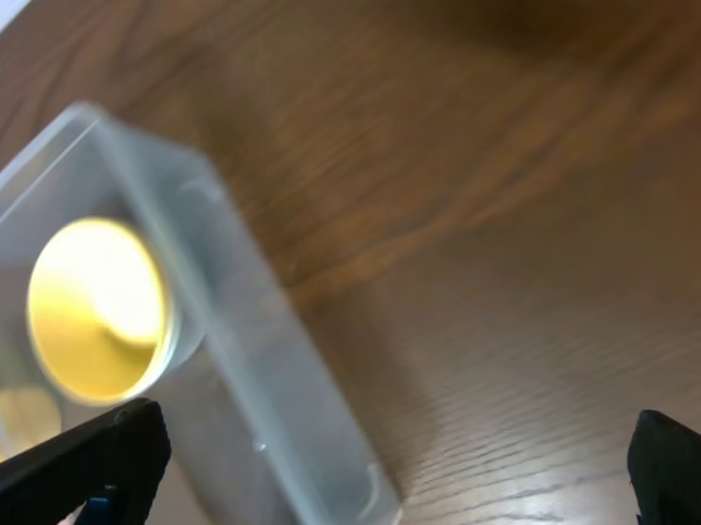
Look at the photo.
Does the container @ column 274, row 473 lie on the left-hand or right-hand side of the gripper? Left.
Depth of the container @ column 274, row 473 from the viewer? Approximately 35.0 cm.
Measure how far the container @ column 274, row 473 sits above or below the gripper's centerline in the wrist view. Moving 21.0 cm down aligns it.
